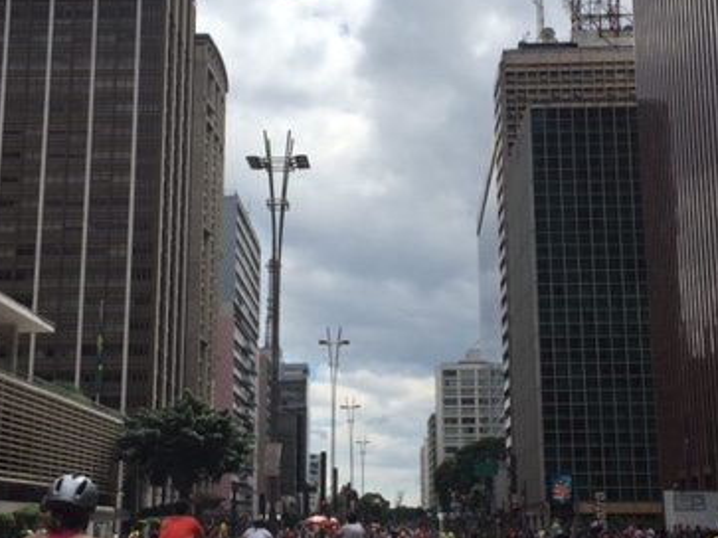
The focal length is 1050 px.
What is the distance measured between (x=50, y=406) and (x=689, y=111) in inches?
1883

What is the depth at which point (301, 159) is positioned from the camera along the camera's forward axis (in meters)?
30.1

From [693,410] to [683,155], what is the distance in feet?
60.7

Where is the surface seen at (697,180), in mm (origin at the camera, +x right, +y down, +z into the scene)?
(23390, -6074, 72212)

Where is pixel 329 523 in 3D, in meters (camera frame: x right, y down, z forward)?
(-1.03, 8.84, 36.35)

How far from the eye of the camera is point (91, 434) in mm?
73448

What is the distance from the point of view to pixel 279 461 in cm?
3304

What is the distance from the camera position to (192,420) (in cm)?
7507

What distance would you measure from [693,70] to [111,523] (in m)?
50.5

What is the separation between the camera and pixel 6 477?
5626cm

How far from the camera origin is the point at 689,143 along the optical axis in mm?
74458

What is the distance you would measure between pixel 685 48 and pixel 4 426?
5262cm

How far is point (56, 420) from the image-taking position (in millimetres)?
65430

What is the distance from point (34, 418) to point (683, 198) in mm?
47048

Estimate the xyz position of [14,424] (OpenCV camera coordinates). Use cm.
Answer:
(-1908, 863, 5848)

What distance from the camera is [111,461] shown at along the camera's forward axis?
7864 centimetres

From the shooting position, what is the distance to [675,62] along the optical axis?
78.1 m
